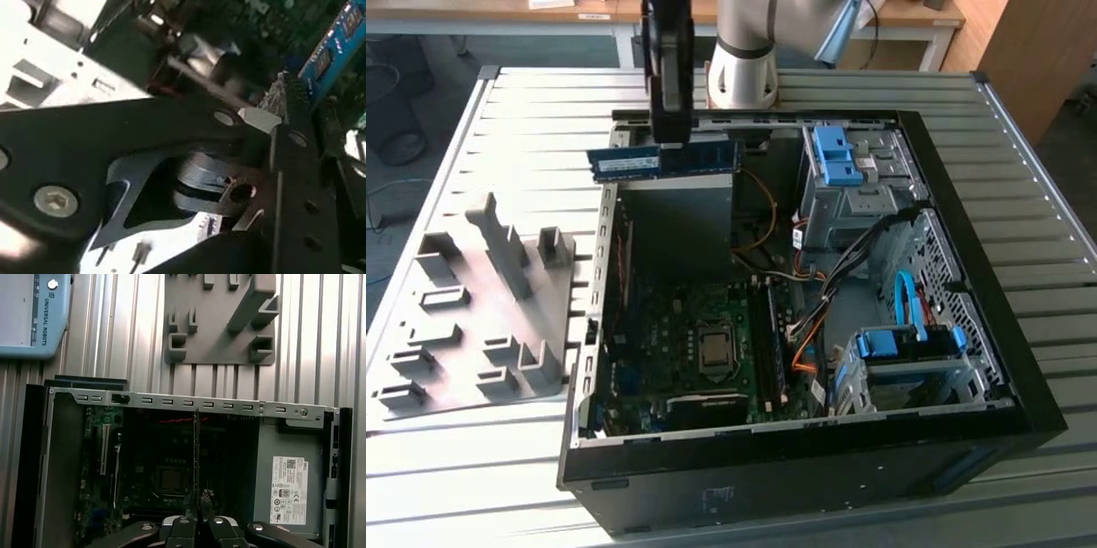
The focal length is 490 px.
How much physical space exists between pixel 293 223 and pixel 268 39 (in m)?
0.319

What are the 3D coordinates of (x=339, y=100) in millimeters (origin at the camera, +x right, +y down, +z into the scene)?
(123, -29, 376)

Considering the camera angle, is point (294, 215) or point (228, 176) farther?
point (228, 176)

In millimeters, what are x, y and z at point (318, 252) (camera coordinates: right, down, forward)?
(23, 20, 82)

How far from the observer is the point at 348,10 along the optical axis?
0.147 metres

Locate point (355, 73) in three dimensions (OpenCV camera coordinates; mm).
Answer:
(135, -50, 373)

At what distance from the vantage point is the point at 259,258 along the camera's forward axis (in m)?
0.084

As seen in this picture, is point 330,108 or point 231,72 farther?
point 231,72

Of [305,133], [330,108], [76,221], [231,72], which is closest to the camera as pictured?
[76,221]

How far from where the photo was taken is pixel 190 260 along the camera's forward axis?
0.080 metres

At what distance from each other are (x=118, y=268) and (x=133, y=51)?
33.5 cm

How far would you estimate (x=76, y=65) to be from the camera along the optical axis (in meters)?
0.257

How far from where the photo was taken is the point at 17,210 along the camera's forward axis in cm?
7.6

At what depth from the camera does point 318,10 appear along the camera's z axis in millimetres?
367

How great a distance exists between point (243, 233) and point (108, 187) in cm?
2.7

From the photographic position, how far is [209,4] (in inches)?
15.12

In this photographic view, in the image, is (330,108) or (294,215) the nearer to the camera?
(294,215)

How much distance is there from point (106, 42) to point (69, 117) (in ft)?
0.631

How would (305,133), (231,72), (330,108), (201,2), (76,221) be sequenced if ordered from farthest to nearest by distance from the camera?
(201,2) > (231,72) > (330,108) > (305,133) > (76,221)

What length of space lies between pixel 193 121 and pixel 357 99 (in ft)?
0.863

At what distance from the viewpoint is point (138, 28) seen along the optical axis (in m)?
0.318

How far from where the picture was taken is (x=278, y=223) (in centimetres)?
8.5

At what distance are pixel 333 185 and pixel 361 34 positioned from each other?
0.167 feet
